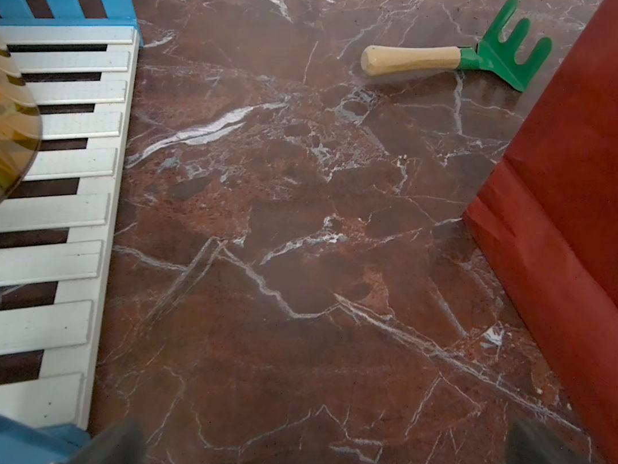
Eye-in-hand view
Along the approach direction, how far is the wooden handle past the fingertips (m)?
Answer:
0.267
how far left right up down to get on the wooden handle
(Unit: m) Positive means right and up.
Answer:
(0.046, 0.058)
